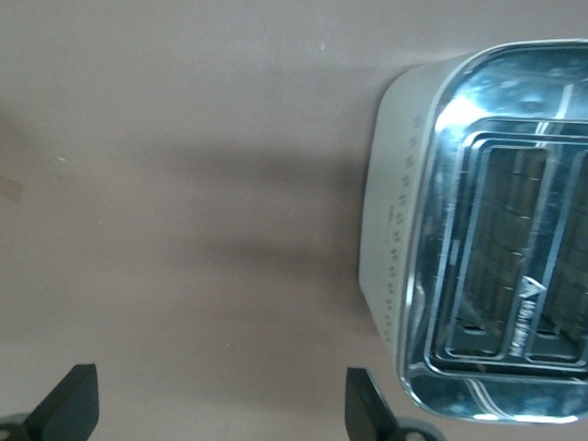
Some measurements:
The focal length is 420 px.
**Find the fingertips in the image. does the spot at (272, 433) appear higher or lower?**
The spot at (272, 433) is lower in the image.

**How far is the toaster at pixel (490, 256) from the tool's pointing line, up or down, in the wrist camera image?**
0.022 meters up.

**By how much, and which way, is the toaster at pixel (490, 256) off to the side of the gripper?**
Close to 0.177 meters to the right.

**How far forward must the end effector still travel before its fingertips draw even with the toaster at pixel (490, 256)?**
0.129 meters.

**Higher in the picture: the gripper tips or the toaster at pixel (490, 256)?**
In the picture, the toaster at pixel (490, 256) appears higher than the gripper tips.

